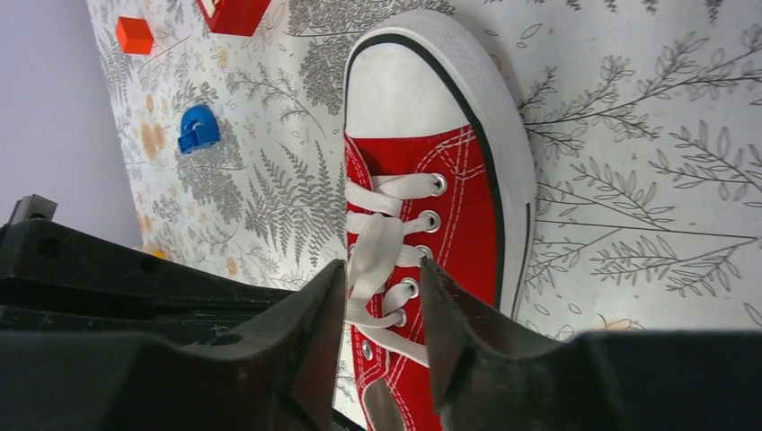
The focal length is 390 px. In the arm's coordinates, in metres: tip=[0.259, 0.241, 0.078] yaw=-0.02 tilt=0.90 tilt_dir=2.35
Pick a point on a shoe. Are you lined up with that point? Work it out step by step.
Shoe: at (438, 156)
Where the gripper would land if lowered vertically: (425, 248)
Gap right in the image ≈ 0.002 m
Gap up in the image ≈ 0.039 m
Image right, in the arm's axes = (cos(yaw), sin(yaw)) = (cos(-0.02), sin(-0.02)) = (1.000, -0.020)
Image up, in the arm's axes = (-sin(yaw), cos(yaw)) = (0.020, 1.000)
Move = gap right × image right + gap up × image up = 0.002 × (1.000, -0.020) + 0.039 × (0.020, 1.000) = (0.003, 0.039) m
New position = tip + move = (0.259, 0.241) + (0.003, 0.039) = (0.262, 0.280) m
Length of the move = √(0.003² + 0.039²) = 0.039 m
Lined up (within 0.02 m)? 0.039 ≥ 0.02, so no
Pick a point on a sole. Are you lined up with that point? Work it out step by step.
Sole: at (421, 29)
Where the gripper would land if lowered vertically: (425, 248)
Gap right in the image ≈ -0.009 m
Gap up in the image ≈ 0.088 m
Image right, in the arm's axes = (cos(yaw), sin(yaw)) = (cos(-0.02), sin(-0.02)) = (1.000, -0.020)
Image up, in the arm's axes = (-sin(yaw), cos(yaw)) = (0.020, 1.000)
Move = gap right × image right + gap up × image up = -0.009 × (1.000, -0.020) + 0.088 × (0.020, 1.000) = (-0.007, 0.088) m
New position = tip + move = (0.259, 0.241) + (-0.007, 0.088) = (0.252, 0.329) m
Length of the move = √((-0.007)² + 0.088²) = 0.088 m
Lined up (within 0.02 m)? 0.088 ≥ 0.02, so no
